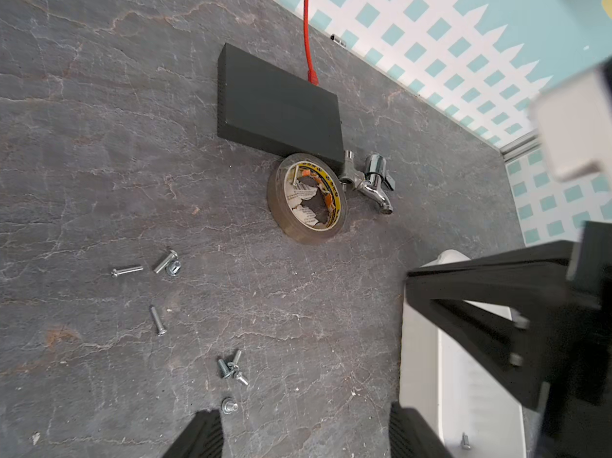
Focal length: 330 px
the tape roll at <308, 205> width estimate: 10 cm
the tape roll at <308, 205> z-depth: 38 cm
